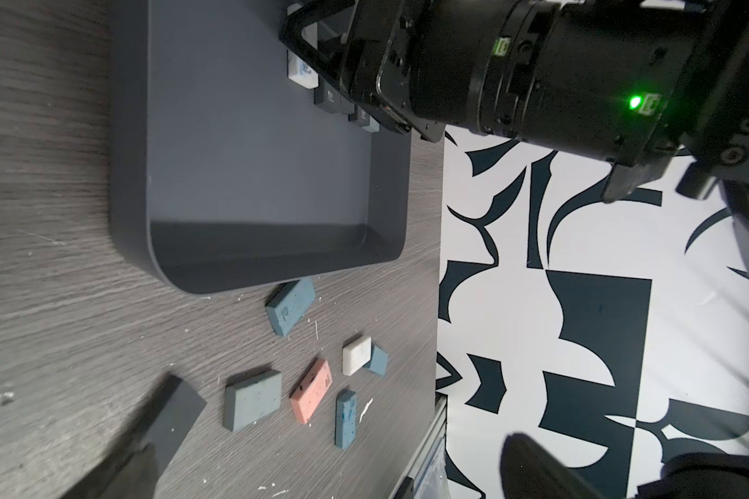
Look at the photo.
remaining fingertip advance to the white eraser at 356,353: 22.2 cm
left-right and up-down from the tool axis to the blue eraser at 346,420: 2.5 cm right, 21.0 cm down
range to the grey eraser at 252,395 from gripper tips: 15.2 cm
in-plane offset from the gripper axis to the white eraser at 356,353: 3.6 cm right, 16.3 cm down
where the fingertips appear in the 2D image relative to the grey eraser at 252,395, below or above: below
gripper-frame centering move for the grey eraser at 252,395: 4.5 cm left, 9.7 cm down
